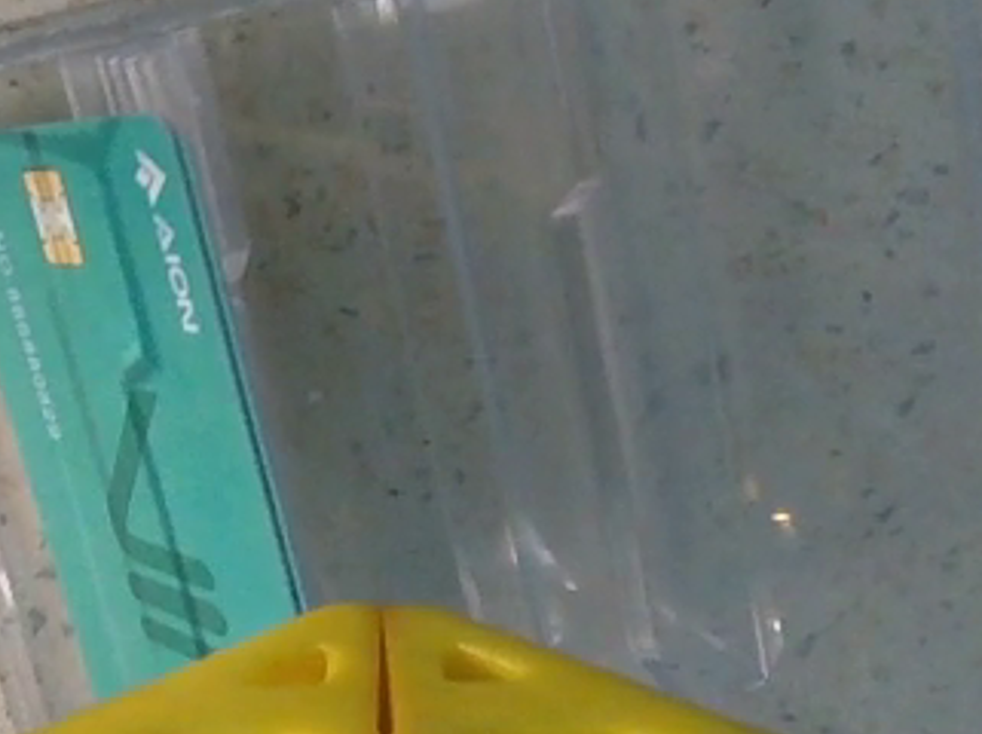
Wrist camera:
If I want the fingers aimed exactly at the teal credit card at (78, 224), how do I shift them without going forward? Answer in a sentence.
For the TCP to aim directly at the teal credit card at (78, 224), the required in-plane correction is 32 millimetres left and 16 millimetres up.

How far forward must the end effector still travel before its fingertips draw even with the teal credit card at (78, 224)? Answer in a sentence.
The axial distance from the jaws to the teal credit card at (78, 224) is 44 millimetres.

